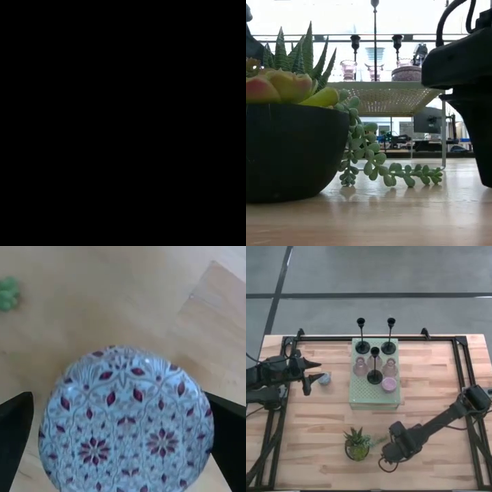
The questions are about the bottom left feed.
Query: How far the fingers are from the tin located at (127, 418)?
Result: 3.8 cm
